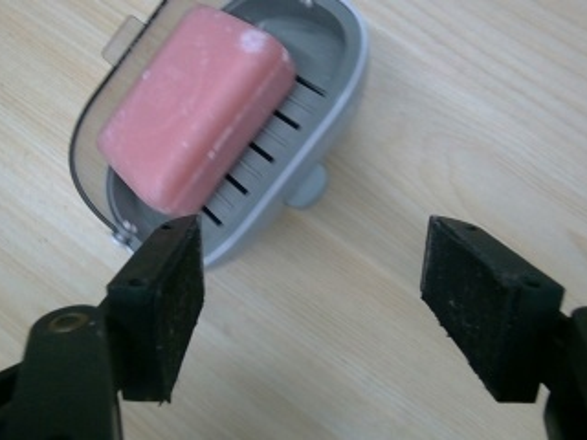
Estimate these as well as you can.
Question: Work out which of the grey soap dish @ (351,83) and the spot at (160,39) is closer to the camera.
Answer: the grey soap dish @ (351,83)

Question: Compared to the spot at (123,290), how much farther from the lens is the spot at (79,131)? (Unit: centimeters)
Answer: 14.3 cm

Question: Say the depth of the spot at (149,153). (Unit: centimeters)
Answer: 15.2 cm

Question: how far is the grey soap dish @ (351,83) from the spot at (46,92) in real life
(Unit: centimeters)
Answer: 16.6 cm

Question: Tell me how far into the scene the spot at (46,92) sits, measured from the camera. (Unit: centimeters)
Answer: 21.2 cm

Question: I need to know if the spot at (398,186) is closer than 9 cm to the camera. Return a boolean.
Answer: false

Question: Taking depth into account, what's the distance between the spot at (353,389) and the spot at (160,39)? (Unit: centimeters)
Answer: 20.7 cm

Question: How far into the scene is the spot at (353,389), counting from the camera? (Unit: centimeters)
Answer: 20.2 cm

